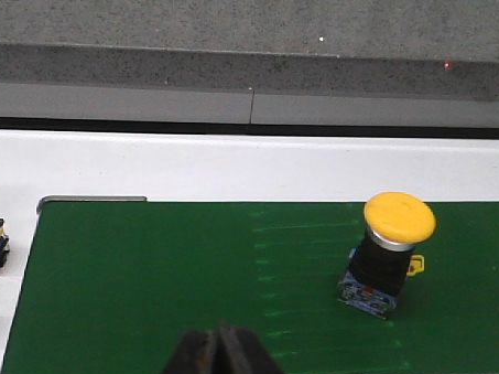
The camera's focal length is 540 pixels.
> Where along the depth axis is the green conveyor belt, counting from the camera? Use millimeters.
354
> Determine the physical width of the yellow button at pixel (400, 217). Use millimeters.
39
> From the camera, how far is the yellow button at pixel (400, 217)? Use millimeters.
307
